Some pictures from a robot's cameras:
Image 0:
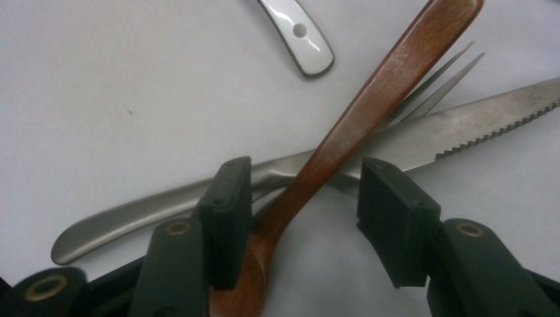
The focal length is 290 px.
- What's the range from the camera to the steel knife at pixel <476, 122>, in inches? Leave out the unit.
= 4.3
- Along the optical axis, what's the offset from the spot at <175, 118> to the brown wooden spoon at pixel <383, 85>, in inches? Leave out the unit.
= -1.7
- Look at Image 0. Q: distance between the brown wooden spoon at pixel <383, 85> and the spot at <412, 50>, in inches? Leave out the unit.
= 0.6
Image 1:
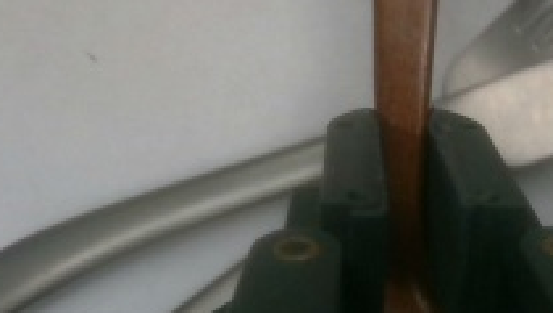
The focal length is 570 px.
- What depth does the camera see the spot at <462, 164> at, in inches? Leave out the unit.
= 3.1
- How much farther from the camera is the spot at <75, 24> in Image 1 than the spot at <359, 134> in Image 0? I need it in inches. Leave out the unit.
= 3.2
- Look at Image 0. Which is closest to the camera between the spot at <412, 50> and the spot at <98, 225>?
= spot at <412, 50>
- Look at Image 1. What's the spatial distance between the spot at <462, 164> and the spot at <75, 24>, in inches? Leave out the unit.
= 5.2
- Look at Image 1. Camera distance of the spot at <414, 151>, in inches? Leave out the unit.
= 3.5
